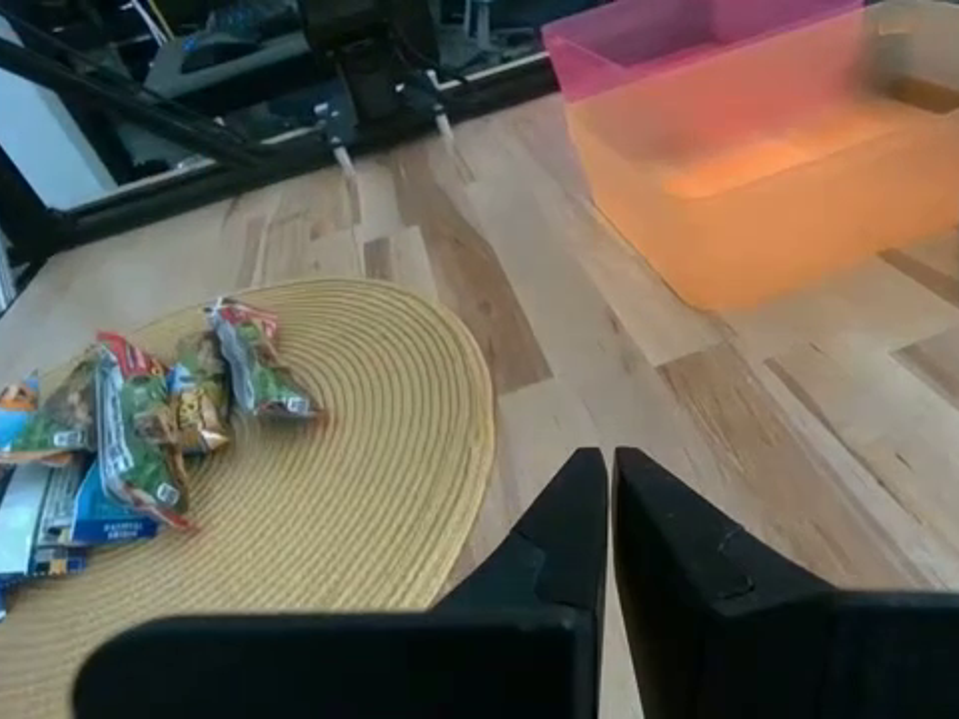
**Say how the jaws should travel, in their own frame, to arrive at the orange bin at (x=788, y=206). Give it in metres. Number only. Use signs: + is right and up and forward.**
(0.092, 0.019, 0.208)

